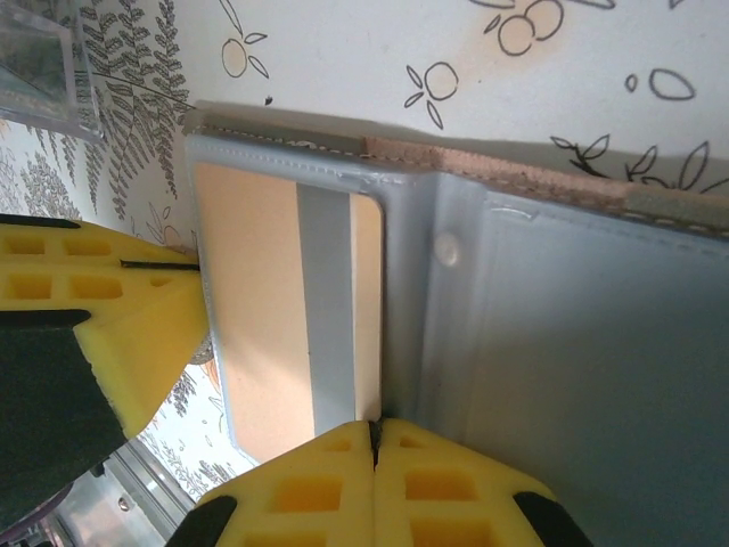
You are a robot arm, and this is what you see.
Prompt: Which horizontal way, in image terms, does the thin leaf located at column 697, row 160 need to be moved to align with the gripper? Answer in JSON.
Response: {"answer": "left"}

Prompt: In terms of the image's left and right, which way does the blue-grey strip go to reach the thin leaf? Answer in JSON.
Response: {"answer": "right"}

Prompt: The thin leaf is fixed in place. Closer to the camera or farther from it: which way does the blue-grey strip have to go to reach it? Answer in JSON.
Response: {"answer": "closer"}

